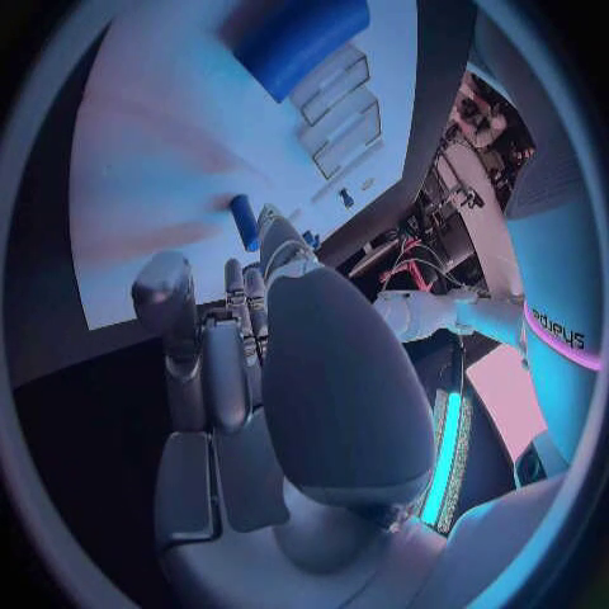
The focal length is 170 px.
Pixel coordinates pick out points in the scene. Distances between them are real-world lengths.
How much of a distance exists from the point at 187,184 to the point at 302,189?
0.117 m

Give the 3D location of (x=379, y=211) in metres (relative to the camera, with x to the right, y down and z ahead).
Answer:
(0.203, -0.190, 0.382)

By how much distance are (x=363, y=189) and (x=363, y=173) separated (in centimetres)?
4.4

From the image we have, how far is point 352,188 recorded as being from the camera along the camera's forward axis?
21.3 cm

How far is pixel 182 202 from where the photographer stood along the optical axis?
0.324ft

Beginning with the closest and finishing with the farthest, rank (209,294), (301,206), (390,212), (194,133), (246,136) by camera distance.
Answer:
(194,133) < (246,136) < (301,206) < (209,294) < (390,212)

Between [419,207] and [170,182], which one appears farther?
[419,207]

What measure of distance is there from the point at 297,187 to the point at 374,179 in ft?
0.471

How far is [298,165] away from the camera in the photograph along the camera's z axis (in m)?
0.136

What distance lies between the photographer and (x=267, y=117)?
0.084 meters

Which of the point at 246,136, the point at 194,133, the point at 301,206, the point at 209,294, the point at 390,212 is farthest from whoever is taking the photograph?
the point at 390,212

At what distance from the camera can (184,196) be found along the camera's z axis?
96 mm

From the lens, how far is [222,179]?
106 mm

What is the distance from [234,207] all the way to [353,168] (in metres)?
0.142

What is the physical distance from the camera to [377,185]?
24.7cm

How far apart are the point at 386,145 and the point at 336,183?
7.6 cm

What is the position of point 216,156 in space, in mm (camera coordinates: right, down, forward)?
(-54, -78, 88)

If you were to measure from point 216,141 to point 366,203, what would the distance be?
283 mm

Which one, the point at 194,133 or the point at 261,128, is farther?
the point at 261,128

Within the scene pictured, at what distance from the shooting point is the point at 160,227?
101 mm

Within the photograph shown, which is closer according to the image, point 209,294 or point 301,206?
point 301,206

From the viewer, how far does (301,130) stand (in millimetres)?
102

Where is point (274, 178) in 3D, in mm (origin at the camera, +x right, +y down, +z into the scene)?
(-22, -90, 136)
